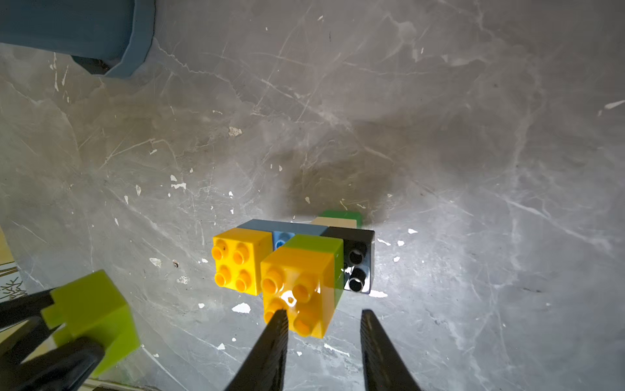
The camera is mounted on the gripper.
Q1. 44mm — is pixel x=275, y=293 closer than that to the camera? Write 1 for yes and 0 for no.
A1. 0

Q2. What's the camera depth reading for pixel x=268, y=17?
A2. I'd say 188mm.

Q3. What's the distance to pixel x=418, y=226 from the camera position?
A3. The camera is 173mm from pixel x=418, y=226.

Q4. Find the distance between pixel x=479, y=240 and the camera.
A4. Roughly 161mm.

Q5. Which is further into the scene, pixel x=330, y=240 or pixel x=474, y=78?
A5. Pixel x=474, y=78 is more distant.

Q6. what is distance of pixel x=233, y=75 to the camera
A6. The depth is 207mm.

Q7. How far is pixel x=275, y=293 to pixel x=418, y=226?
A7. The distance is about 123mm.

